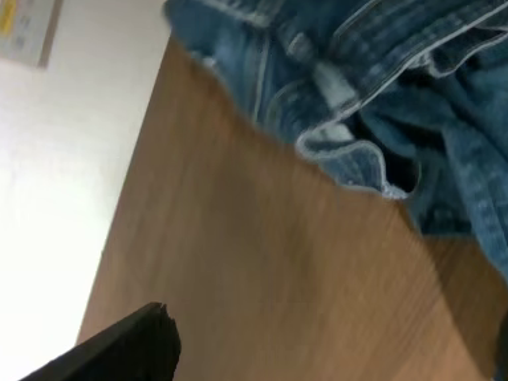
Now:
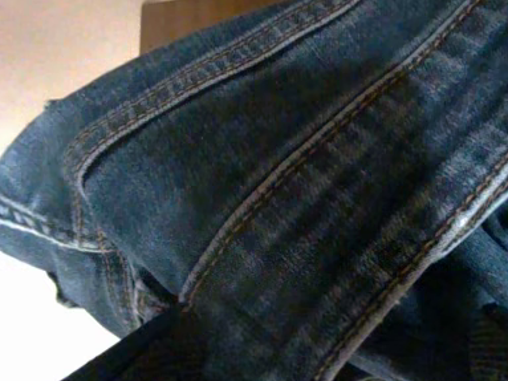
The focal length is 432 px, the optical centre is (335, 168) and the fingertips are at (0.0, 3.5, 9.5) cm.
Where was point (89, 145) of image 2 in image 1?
out of view
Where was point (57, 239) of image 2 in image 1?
[241, 11]
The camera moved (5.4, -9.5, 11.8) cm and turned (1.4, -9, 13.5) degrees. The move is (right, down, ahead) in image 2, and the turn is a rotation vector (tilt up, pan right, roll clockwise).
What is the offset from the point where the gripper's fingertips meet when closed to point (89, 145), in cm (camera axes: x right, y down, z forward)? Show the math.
Match in image 1: out of view, so can't triangulate
Depth by eye ≈ 11.0 cm
Right of the camera = (x - centre x) · depth / focal length = (89 - 335) · 11.0 / 432 = -6.3 cm
Down from the camera = (y - centre y) · depth / focal length = (145 - 168) · 11.0 / 432 = -0.6 cm
From the fingertips = (right, down, depth) - fingertips = (-6.3, -0.6, 11.0) - (0.0, 3.5, 9.5) = (-6.3, -4.1, 1.5) cm
Would the fingertips close on that exact spot? no
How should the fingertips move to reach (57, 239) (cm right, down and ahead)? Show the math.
Match in image 1: (241, 11)
Lens distortion: small
Without the rotation = (241, 11) rotated by (-1.4, 9, -13.5) degrees = (279, 44)
Disparity in x = 279 - 57 = 222 px
Pixels from centre = 279 - 335 = -56 px
Depth = (focal length · move right - pixels from centre · move ahead) / disparity = (432 · 5.4 - (-56) · 11.8) / 222 = (2332.8 - (-660.8)) / 222 = 2993.6 / 222 = 13.5 cm
Right of the camera = (x - centre x) · depth / focal length = (57 - 335) · 13.5 / 432 = -8.7 cm
Down from the camera = (y - centre y) · depth / focal length = (239 - 168) · 13.5 / 432 = 2.2 cm
From the fingertips = (right, down, depth) - fingertips = (-8.7, 2.2, 13.5) - (0.0, 3.5, 9.5) = (-8.7, -1.3, 4.0) cm
Would the fingertips close on that exact spot? no
